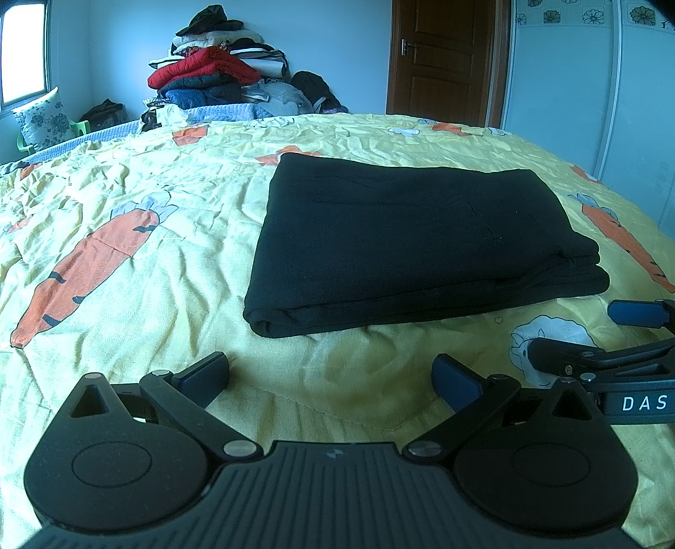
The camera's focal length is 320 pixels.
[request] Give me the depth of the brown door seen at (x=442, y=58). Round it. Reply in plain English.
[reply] Depth: 194cm.
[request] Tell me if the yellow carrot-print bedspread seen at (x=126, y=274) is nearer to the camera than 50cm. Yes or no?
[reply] Yes.
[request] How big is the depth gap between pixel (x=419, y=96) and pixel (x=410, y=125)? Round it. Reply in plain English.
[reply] 154cm, approximately.
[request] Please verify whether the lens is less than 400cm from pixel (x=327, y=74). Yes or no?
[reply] Yes.
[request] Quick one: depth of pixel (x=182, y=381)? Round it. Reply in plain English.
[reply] I'd estimate 10cm.
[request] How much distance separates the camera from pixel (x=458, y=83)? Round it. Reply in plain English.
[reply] 206cm or so.
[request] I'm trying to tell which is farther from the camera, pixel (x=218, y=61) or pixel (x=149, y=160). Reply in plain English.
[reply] Pixel (x=218, y=61) is the farther one.
